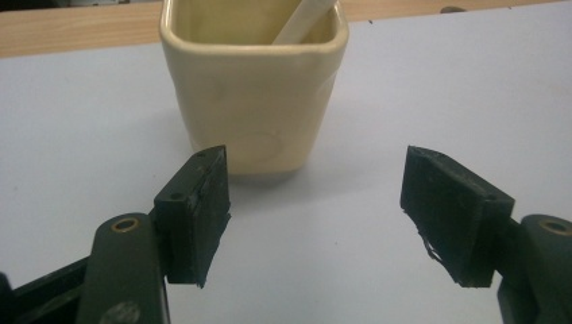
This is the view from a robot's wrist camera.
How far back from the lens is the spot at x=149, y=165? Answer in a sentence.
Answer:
From where the picture was taken, the spot at x=149, y=165 is about 0.209 m away.
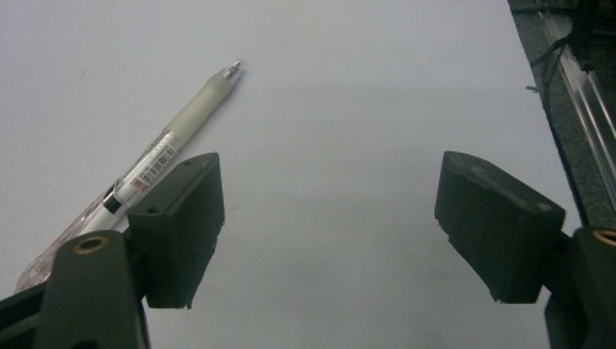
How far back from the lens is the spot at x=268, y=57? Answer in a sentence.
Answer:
From where the picture was taken, the spot at x=268, y=57 is about 0.179 m away.
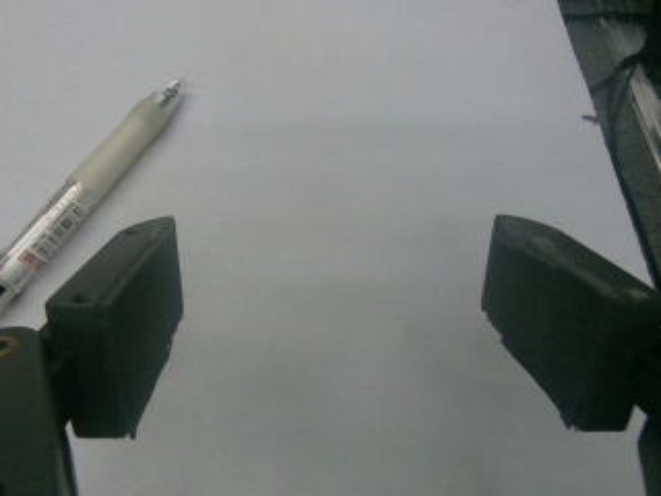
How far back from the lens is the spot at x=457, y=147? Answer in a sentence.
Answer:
From where the picture was taken, the spot at x=457, y=147 is about 0.158 m away.
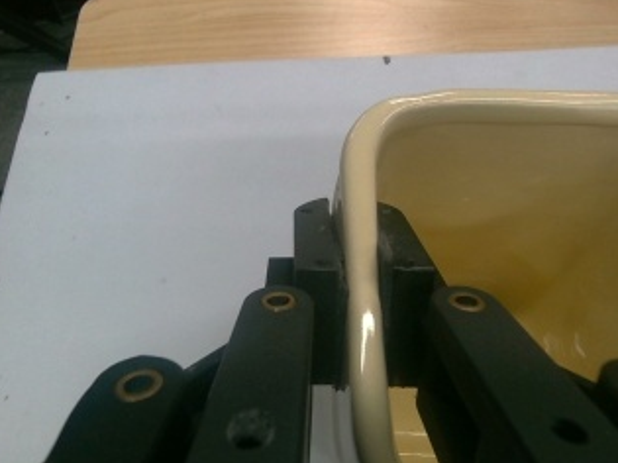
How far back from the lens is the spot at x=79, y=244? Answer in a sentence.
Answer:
From where the picture was taken, the spot at x=79, y=244 is about 0.194 m away.
